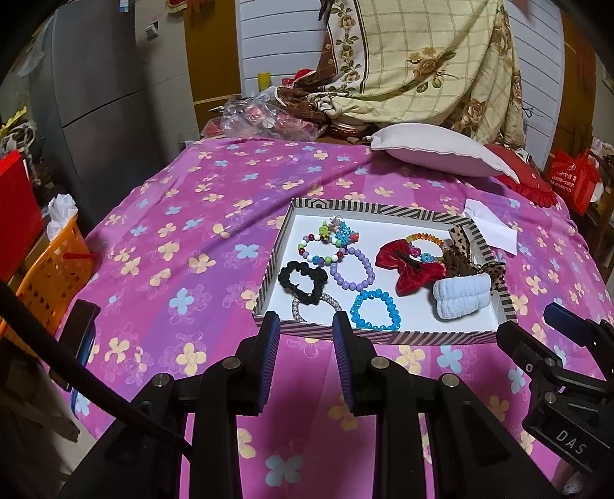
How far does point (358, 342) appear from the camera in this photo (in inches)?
3.67

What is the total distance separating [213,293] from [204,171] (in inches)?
16.48

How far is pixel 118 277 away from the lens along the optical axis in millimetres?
314

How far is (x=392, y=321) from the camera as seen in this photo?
263 mm

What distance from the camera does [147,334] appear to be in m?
0.252

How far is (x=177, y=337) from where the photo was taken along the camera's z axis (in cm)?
25.3

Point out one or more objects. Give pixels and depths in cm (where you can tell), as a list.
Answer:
- pink flowered bedspread [184, 245]: 35.9 cm
- blue bead bracelet [378, 309]
- purple bead bracelet [352, 269]
- red satin bow [412, 269]: 29.5 cm
- multicoloured bead bracelet [321, 250]
- orange basket [53, 276]

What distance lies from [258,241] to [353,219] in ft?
0.544

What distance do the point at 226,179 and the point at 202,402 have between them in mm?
563

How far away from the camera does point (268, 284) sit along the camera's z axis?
283mm

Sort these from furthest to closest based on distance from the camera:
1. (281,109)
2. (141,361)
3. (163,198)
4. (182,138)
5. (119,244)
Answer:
(182,138)
(281,109)
(163,198)
(119,244)
(141,361)

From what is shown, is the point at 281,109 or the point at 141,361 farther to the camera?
the point at 281,109

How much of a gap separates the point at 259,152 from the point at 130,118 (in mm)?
918

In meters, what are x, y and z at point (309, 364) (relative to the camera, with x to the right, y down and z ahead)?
(0.002, 0.115, 0.236)

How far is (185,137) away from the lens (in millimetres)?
1308

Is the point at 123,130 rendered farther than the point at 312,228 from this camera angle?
Yes

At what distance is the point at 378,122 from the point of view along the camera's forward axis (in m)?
0.742

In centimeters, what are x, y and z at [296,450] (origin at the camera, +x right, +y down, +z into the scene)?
(-1.1, 18.4, 16.9)
